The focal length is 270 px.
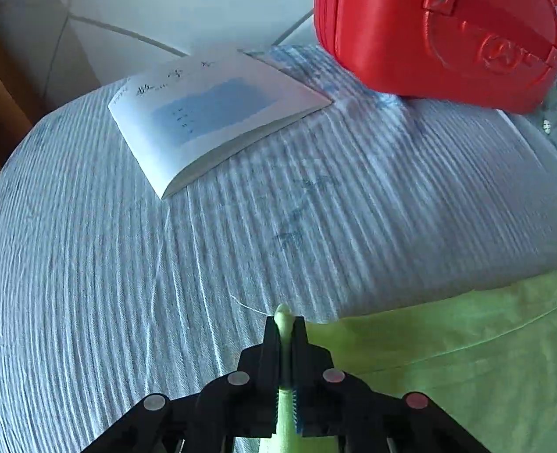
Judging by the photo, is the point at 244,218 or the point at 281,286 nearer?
the point at 281,286

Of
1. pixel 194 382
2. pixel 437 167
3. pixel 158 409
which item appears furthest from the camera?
pixel 437 167

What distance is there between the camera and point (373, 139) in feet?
0.666

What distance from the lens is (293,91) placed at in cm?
22.8

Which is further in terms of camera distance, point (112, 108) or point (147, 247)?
point (112, 108)

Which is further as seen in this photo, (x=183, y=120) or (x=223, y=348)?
(x=183, y=120)

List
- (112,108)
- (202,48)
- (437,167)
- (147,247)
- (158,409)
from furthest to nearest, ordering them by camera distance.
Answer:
(202,48)
(112,108)
(437,167)
(147,247)
(158,409)

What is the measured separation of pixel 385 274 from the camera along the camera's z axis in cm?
15.1

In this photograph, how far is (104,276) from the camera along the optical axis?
6.16 inches

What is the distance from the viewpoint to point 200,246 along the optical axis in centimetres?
16.4

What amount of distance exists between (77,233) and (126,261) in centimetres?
6.4

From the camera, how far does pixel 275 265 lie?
156mm

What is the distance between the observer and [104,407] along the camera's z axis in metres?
0.114

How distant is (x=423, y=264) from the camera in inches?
6.01

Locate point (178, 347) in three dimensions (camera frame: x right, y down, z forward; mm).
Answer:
(-57, 67, 134)

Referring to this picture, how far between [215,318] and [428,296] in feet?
0.422

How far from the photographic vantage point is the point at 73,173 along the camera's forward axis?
20.7 cm

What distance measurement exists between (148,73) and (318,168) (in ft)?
0.764

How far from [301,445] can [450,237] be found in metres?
0.159

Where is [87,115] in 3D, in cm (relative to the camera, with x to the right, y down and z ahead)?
(-23.4, -14.5, 25.3)

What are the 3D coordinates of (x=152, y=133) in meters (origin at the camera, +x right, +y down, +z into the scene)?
(-0.104, -0.080, 0.199)

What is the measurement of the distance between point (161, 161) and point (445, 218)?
211mm

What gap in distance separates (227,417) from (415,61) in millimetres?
255
